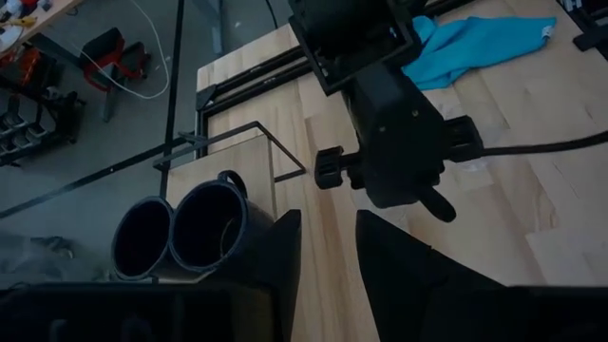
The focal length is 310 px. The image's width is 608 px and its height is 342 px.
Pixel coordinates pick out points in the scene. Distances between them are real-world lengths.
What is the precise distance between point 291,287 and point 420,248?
34 mm

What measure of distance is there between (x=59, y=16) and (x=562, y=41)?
261.0cm

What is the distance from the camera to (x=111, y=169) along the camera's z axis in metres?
2.435

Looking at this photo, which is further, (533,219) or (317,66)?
(533,219)

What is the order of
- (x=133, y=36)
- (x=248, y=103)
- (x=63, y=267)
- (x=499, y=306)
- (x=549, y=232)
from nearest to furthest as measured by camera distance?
(x=499, y=306) → (x=549, y=232) → (x=248, y=103) → (x=63, y=267) → (x=133, y=36)

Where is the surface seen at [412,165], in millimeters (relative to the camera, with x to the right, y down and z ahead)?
(81, -6, 232)

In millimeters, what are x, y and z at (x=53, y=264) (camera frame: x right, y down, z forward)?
(-1879, 675, 2264)

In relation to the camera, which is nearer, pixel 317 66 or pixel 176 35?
pixel 317 66

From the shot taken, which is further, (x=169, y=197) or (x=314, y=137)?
(x=314, y=137)

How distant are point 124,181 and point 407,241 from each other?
2.633 metres

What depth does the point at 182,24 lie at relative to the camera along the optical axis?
9.387ft

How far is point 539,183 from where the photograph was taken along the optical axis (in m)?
0.428

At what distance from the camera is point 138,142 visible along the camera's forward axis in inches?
95.87

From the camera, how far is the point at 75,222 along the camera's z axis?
7.761 feet

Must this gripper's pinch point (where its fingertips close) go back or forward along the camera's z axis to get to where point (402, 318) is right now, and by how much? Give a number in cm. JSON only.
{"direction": "back", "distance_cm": 4.0}

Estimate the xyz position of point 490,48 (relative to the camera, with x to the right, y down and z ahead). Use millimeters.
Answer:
(318, -215, 525)

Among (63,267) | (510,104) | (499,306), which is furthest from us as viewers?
(63,267)

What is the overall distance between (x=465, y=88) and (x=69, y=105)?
353.2 cm

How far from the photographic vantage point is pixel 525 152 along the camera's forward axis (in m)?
0.448

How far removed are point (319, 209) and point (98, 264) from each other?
2.166 m

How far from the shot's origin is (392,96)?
0.202 meters

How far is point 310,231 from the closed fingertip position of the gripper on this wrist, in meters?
0.441

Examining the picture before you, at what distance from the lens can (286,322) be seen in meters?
0.073

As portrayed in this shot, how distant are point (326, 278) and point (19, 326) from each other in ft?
1.607

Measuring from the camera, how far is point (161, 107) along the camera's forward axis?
2490 mm

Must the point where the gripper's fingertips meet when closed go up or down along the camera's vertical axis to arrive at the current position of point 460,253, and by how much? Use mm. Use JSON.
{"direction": "down", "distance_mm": 94}

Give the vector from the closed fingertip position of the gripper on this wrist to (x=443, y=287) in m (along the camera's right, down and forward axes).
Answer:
(0.015, 0.002, -0.053)
